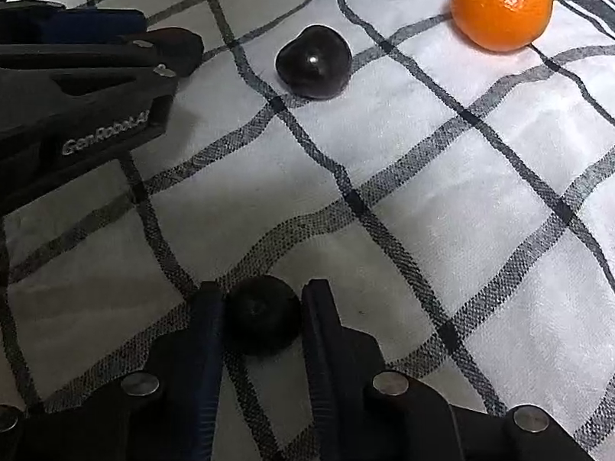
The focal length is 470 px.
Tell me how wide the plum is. 28 mm
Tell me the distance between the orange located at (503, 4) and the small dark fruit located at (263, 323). 153 mm
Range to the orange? 167 mm
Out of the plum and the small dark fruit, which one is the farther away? the plum
